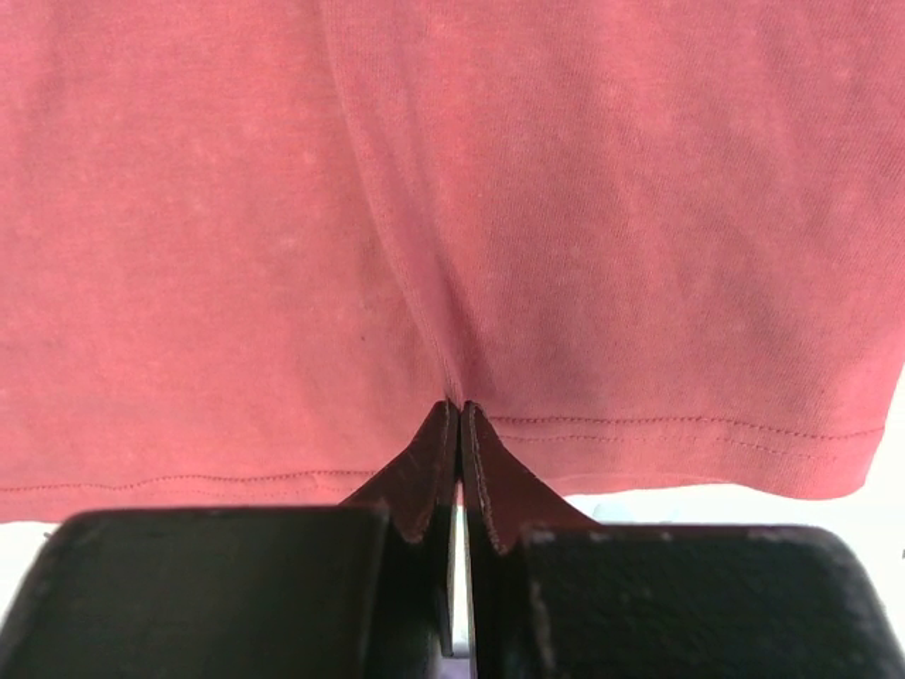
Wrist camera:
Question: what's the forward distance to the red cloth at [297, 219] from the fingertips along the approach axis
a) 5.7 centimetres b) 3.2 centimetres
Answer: b) 3.2 centimetres

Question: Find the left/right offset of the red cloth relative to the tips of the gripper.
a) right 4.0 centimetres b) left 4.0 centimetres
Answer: b) left 4.0 centimetres

